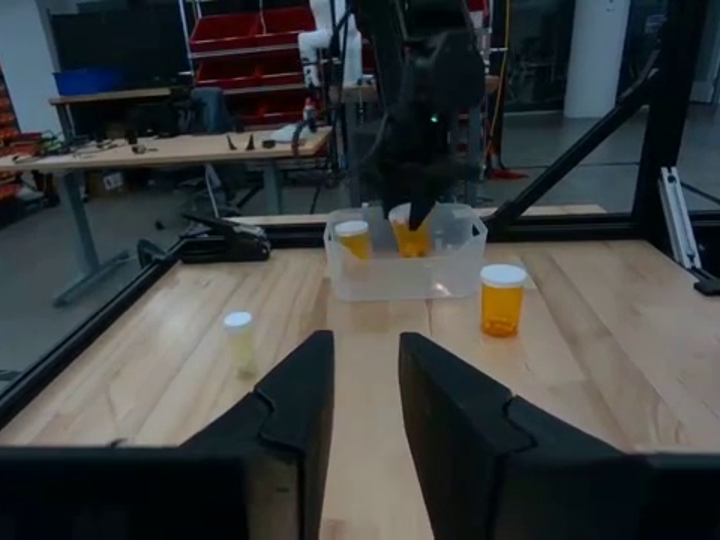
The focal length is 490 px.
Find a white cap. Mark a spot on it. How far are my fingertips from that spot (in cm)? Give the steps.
Where the fingertips would meet: at (375, 359), depth ≈ 11.0 cm
White cap: at (501, 276), depth ≈ 49.6 cm
Forward = object depth − fingertip depth = 49.6 − 11.0 = 38.6 cm
Right of the fingertips ≈ 16.5 cm
Down from the fingertips ≈ -1.7 cm
Distance = √(forward² + right² + down²) = √(38.6² + 16.5² + (-1.7)²) = 42.0 cm
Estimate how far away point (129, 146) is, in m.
2.582
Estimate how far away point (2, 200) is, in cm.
410.7
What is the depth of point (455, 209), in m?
0.666
